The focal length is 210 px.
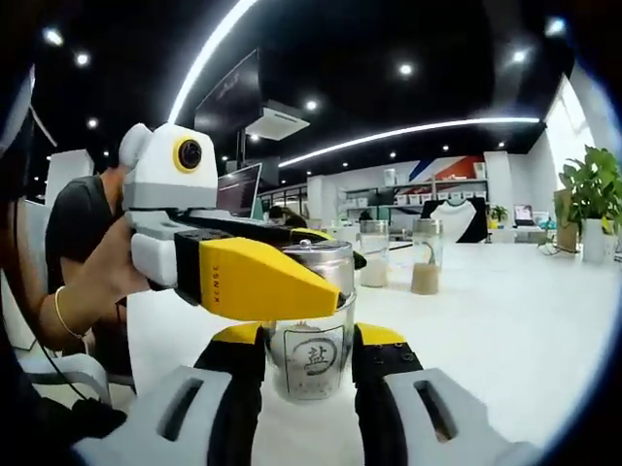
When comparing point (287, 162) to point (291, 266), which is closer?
point (291, 266)

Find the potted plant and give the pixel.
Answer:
[594, 188]

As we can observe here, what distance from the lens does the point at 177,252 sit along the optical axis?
0.070m

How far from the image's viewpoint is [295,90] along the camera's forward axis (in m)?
2.601

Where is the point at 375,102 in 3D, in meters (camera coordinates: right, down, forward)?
(1.160, -2.261, 2.888)

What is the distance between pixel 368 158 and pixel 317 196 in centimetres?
189.5

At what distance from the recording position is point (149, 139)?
0.097 metres

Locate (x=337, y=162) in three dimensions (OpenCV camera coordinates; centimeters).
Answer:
(84.4, -203.9, 566.6)

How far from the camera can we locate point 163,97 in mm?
2026

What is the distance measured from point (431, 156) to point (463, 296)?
18.218ft

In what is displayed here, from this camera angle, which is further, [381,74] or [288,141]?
[288,141]

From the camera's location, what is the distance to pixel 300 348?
81 mm

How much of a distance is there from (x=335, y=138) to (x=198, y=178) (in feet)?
15.963

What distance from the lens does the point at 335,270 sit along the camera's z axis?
7.4cm

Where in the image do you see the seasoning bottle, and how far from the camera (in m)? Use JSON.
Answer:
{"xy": [313, 341], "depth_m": 0.080}

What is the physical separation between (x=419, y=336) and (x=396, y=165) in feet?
19.289

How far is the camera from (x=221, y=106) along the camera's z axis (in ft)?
2.430

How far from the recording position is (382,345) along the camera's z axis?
8.0cm

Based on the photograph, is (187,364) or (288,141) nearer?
(187,364)
